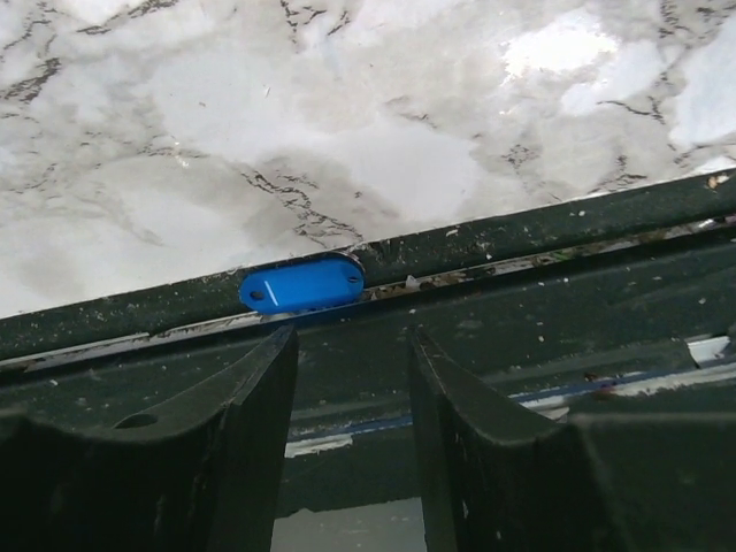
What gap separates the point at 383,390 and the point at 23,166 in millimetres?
147

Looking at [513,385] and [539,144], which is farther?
[513,385]

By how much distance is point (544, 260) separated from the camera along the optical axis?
0.570ft

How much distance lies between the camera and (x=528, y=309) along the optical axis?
171 millimetres

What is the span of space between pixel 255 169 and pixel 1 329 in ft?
0.460

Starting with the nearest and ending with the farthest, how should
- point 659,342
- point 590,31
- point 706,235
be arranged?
point 590,31
point 706,235
point 659,342

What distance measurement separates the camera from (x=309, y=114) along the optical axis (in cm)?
12.5

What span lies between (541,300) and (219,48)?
0.439ft

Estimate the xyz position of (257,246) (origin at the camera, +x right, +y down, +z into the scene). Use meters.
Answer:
(-0.037, -0.011, 0.148)

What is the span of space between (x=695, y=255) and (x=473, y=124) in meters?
0.099

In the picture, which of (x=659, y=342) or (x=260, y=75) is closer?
(x=260, y=75)

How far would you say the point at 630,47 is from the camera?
4.64 inches

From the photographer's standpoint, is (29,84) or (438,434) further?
(29,84)

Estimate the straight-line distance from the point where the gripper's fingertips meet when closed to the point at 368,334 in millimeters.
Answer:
26

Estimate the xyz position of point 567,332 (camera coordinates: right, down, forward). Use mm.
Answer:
(78, 20, 178)

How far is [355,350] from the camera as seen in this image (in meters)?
0.179

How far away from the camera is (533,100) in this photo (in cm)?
12.5

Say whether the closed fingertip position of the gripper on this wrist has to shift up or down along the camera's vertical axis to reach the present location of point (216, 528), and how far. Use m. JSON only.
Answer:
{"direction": "down", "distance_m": 0.024}

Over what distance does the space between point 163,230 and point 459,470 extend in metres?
0.117

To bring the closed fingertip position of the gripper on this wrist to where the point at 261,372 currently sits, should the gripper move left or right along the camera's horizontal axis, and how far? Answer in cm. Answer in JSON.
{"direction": "left", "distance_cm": 2.0}

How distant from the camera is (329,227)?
0.477 ft

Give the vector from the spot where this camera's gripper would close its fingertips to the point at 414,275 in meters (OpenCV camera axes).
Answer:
(0.024, -0.021, 0.029)

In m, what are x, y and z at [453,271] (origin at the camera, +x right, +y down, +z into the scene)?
(0.033, -0.004, 0.178)

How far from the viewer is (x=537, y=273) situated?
167mm

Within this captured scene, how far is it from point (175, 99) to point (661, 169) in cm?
14.5

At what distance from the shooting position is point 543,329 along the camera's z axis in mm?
176

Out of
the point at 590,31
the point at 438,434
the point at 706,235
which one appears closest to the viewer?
the point at 438,434
